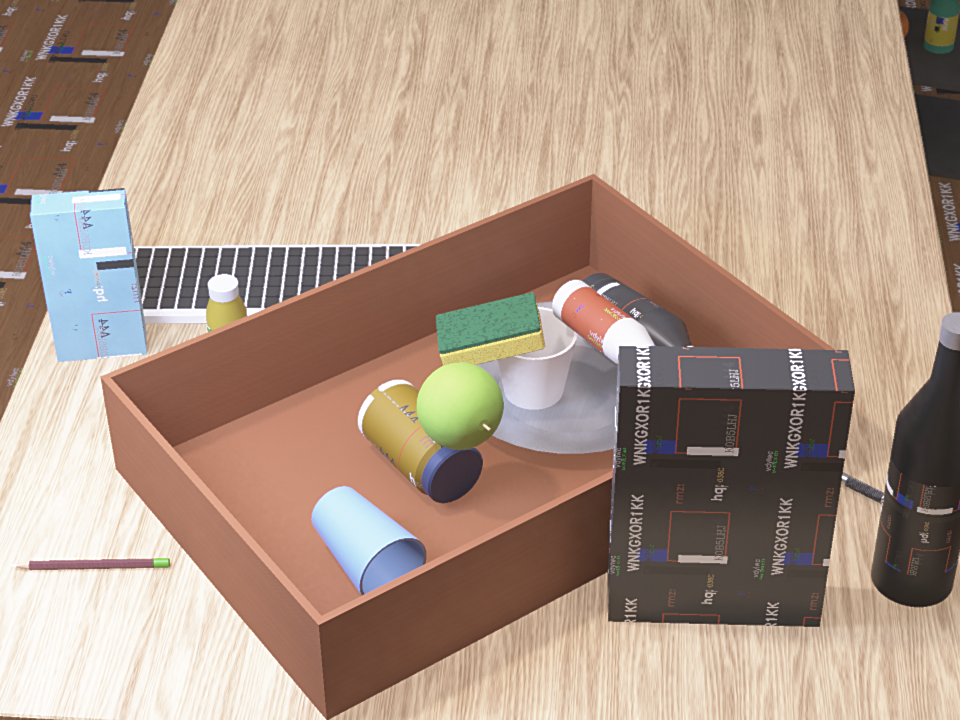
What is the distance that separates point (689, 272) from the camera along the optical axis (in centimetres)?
203.0

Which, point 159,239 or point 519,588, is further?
point 159,239

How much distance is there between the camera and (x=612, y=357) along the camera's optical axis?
1.90 m

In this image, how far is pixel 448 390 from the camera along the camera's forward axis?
1796 millimetres

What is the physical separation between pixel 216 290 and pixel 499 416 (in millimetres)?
345

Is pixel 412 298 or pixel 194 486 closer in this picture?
pixel 194 486

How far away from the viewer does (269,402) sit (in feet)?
6.57

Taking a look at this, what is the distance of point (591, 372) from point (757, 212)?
369 millimetres

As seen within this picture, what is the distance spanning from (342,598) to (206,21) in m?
1.12

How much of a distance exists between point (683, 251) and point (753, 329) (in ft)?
0.39

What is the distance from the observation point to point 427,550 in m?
1.84

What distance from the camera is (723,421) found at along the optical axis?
161.1cm

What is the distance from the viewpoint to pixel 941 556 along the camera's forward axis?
174.0cm

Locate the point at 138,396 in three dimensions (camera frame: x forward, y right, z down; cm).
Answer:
(189.1, -33.4, 3.6)

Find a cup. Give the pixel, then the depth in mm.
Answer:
(540, 368), 1943 mm

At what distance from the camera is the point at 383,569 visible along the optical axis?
5.928ft

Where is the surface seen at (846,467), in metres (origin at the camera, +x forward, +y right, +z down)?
(1.929, 0.365, 0.107)

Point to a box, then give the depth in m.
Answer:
(726, 483), 1.654 m

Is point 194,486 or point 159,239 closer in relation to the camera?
point 194,486
